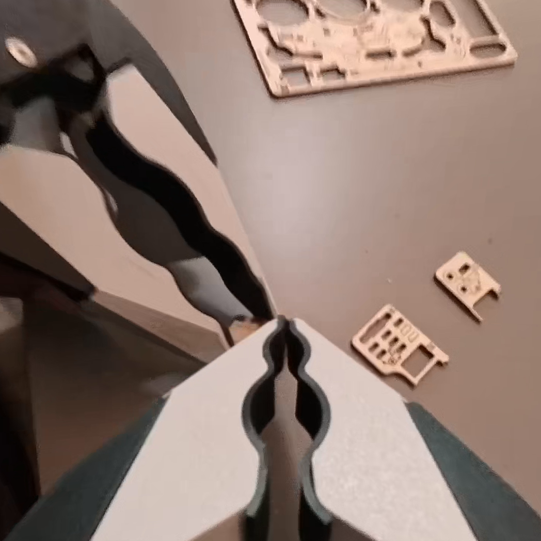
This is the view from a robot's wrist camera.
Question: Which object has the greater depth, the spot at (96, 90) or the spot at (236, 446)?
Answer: the spot at (96, 90)

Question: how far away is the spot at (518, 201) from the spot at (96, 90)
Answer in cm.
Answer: 21.1 centimetres

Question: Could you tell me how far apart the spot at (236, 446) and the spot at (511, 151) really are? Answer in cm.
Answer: 25.3 centimetres

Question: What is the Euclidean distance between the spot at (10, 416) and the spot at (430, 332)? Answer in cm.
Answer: 20.9 centimetres

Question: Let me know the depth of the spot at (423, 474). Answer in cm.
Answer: 6.9 centimetres

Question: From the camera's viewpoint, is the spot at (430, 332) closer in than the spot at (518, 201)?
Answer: yes

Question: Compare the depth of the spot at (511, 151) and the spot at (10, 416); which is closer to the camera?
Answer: the spot at (10, 416)

